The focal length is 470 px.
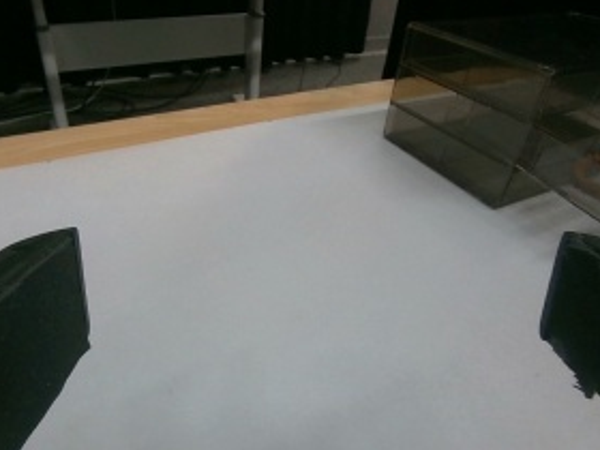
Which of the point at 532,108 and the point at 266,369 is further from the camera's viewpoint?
the point at 532,108

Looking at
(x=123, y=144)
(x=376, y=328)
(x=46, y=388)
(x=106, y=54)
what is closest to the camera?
(x=46, y=388)

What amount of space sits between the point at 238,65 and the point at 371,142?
6.629ft

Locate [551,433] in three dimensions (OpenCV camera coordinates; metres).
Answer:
(0.112, 0.093, 0.213)

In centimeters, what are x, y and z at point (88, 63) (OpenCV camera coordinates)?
(-72.5, -55.5, 155.2)

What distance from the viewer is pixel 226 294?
257mm

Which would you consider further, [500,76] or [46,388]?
[500,76]

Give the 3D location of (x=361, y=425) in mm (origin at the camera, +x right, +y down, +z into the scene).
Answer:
(26, 88, 204)

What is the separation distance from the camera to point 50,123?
5.619 ft

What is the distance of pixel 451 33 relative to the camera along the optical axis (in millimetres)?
360

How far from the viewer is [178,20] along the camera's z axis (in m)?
1.592

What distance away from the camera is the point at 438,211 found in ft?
1.148

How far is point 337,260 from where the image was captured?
29.2 cm

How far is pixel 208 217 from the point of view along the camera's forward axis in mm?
313

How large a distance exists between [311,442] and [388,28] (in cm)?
290.1

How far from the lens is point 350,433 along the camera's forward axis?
20.0 cm

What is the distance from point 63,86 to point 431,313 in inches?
81.49

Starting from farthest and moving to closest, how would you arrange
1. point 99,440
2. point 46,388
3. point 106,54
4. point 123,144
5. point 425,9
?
1. point 106,54
2. point 425,9
3. point 123,144
4. point 99,440
5. point 46,388

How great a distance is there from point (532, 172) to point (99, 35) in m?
1.548

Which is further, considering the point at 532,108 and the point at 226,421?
the point at 532,108

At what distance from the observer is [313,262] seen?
0.288 metres

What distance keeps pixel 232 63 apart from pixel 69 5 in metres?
0.773

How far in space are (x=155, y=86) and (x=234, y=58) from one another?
0.413 meters
